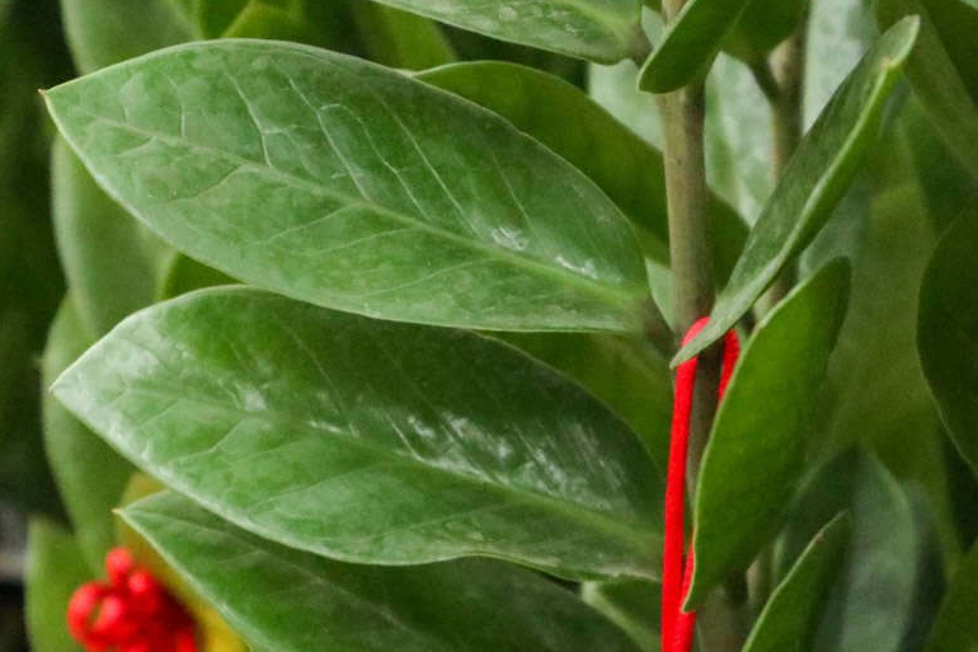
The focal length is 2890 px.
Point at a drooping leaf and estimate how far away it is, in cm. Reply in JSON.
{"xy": [352, 188], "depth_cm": 35.3}
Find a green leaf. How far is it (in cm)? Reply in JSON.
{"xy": [368, 436], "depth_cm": 35.9}
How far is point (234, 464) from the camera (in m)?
0.350
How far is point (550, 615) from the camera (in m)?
0.386
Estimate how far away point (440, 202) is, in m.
0.355
